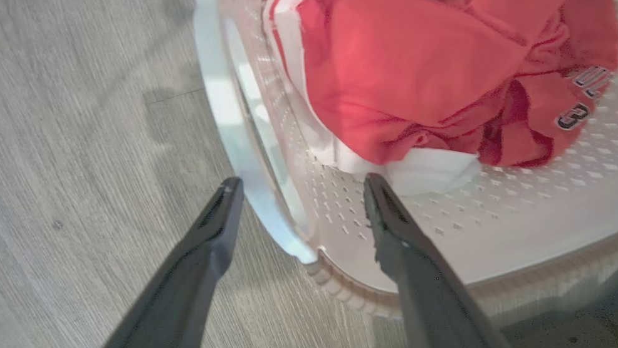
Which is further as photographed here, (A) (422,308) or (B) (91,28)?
(B) (91,28)

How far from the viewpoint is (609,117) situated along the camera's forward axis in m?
0.207

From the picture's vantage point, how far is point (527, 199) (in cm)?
19.5

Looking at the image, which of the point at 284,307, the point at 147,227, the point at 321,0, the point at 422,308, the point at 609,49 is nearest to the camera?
the point at 422,308

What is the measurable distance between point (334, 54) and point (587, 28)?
196mm

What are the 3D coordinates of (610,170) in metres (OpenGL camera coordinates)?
(0.196, 0.001, -0.190)

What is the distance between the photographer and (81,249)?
30.0 centimetres

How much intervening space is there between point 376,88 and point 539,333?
13.78 inches

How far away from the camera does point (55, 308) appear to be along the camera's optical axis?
1.053 ft

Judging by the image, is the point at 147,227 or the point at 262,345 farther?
the point at 262,345

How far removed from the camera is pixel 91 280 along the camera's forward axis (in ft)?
1.025

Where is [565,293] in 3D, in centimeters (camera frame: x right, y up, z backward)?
(29.8, -14.0, -35.5)

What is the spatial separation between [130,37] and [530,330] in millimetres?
504

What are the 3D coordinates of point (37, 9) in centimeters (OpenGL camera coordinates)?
(-21.8, 13.1, -22.8)

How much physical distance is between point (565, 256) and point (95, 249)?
1.217 feet

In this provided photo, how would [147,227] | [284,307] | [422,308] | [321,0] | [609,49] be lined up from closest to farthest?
[422,308] < [321,0] < [609,49] < [147,227] < [284,307]

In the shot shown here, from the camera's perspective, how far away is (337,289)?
0.490 ft

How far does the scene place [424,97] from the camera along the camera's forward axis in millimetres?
197

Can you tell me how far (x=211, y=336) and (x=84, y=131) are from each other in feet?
0.795

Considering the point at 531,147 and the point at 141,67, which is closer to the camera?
the point at 531,147

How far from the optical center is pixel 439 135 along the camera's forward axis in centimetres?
21.8

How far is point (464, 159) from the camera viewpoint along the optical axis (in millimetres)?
213

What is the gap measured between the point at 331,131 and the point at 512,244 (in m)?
0.124
